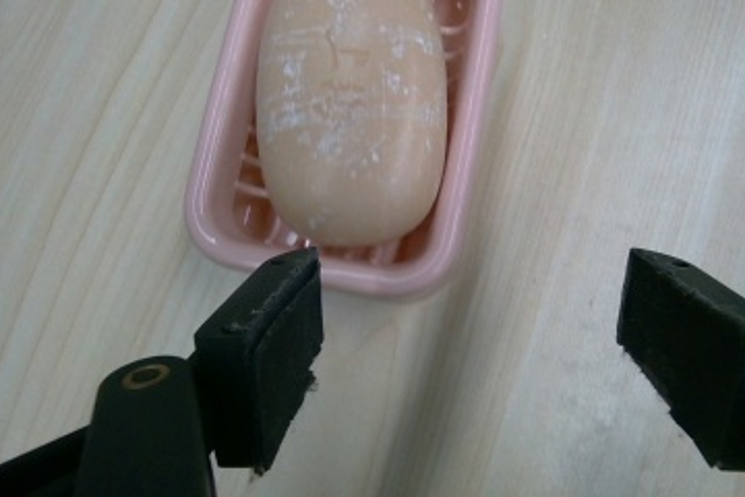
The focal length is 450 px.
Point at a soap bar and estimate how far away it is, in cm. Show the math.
Pixel: (350, 81)
Edge pixels: (257, 123), (445, 123)
Apparent size = 445 - 257 = 188 px
Actual size ≈ 5.4 cm
Depth = focal length · actual size / apparent size = 450 · 5.4 / 188 = 12.9 cm
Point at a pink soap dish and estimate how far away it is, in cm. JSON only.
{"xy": [241, 235], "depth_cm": 14.5}
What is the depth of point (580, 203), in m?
0.166
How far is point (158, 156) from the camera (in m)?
0.173
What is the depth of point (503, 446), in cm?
15.6
